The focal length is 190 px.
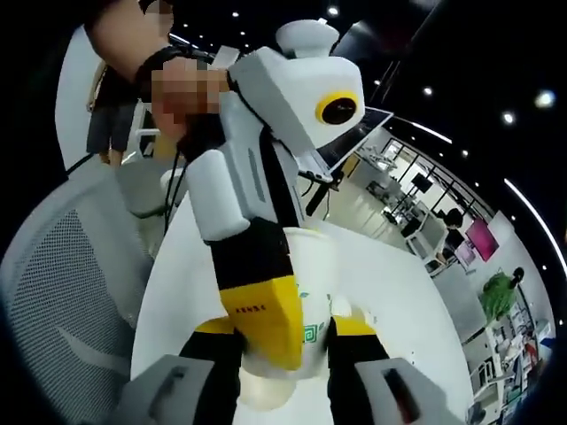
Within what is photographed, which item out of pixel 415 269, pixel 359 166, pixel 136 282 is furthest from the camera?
pixel 359 166

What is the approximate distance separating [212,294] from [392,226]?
4.25 m

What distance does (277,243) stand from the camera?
75 mm

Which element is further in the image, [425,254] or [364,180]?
[364,180]

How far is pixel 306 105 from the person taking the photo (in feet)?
0.27

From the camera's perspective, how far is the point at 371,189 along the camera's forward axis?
4.62 metres

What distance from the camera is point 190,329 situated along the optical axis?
0.21 metres

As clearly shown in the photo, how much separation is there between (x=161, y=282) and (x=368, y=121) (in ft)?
1.85

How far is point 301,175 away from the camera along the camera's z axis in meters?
0.43

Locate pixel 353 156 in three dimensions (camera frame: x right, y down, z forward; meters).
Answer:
(1.766, -1.825, 4.250)

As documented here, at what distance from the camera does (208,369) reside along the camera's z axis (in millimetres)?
53

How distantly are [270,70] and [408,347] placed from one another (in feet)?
1.98

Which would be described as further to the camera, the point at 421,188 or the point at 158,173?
the point at 421,188

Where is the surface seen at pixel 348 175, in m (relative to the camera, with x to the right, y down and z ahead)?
(1.622, -1.321, 4.379)

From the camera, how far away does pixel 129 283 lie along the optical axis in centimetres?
21.3

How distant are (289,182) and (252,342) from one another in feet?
0.32

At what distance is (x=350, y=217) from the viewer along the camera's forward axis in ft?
9.32
